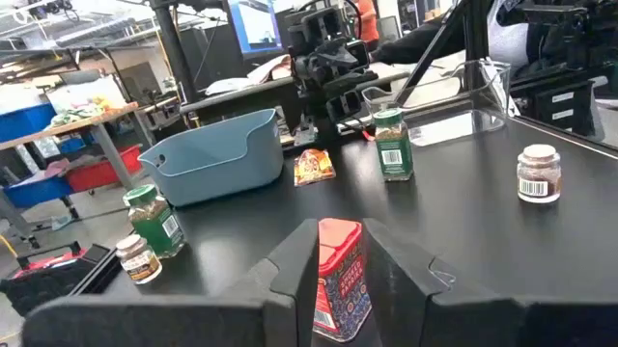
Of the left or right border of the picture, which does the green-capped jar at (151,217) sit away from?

right

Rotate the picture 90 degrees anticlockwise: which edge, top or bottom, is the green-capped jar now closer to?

bottom

